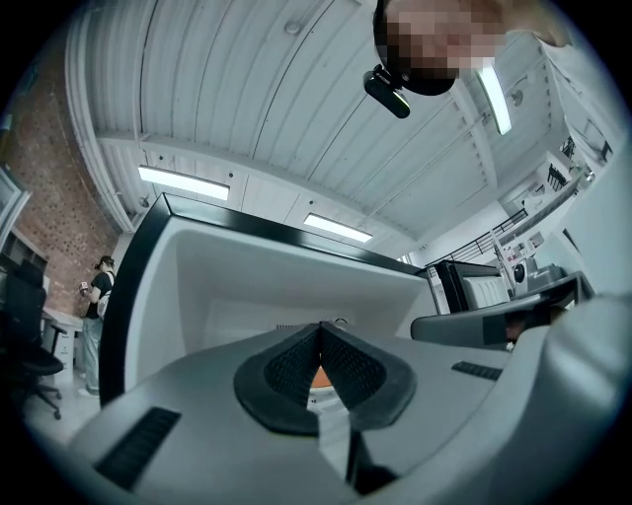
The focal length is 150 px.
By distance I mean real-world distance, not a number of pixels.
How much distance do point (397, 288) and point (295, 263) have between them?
0.20 meters

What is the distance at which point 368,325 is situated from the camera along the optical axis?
32.6 cm

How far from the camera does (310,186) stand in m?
1.79

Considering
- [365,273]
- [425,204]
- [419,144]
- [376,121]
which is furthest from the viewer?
[425,204]

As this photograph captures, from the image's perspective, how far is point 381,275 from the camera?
0.19 metres

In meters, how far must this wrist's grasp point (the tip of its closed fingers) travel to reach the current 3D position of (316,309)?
0.22

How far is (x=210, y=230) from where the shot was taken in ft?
0.33

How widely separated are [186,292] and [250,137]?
1.82m

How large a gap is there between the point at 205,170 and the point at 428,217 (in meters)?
3.79

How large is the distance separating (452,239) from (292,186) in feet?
23.20

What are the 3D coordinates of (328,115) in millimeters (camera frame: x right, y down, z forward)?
(108, -1350, 1171)

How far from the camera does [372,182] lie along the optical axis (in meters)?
1.90

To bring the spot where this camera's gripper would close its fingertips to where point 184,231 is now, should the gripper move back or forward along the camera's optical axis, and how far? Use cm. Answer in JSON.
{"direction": "back", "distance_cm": 2.1}

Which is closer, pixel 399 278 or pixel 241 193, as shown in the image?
pixel 399 278

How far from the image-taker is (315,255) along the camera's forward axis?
142 mm

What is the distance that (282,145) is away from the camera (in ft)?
4.64

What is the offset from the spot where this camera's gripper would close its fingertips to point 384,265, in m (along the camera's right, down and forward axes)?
(0.084, -0.034, 0.084)

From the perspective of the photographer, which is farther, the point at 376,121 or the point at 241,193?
the point at 241,193

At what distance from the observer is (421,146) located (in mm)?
1387

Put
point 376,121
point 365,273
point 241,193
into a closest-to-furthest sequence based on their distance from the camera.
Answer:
point 365,273, point 376,121, point 241,193

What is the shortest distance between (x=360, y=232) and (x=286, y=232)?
230.0 cm

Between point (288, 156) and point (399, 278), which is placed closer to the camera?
point (399, 278)

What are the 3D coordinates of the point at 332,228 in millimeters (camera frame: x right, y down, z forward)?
(218, -345, 2155)

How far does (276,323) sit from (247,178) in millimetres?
1989

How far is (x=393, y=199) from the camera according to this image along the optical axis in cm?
217.6

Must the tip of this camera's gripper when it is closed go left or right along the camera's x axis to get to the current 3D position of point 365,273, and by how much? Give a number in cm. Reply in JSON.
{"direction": "right", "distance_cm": 5.2}

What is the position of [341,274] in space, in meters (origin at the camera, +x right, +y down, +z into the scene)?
(0.028, 0.027, 0.173)
